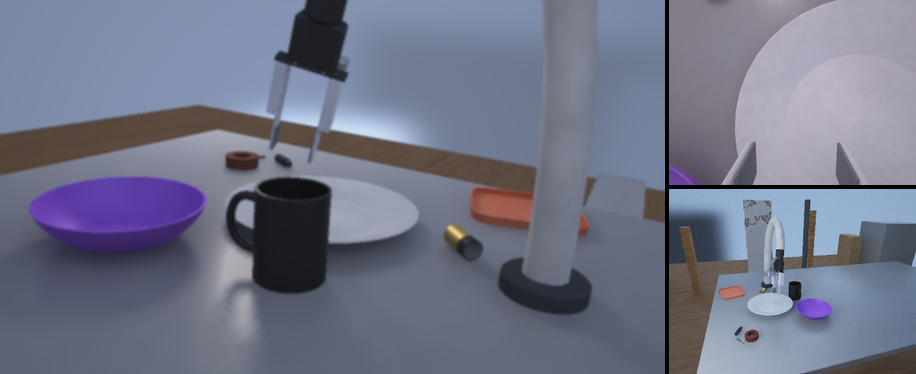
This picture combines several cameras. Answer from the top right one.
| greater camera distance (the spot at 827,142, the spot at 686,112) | The spot at 686,112. |
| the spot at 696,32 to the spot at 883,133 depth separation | 0.072 m. |
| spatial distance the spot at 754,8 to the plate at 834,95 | 0.151 m. |
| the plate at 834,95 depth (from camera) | 0.181 m. |
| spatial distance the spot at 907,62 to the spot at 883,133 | 0.073 m. |
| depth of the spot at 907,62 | 0.165 m. |
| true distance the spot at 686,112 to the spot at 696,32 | 0.111 m. |
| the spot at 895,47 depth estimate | 0.167 m. |
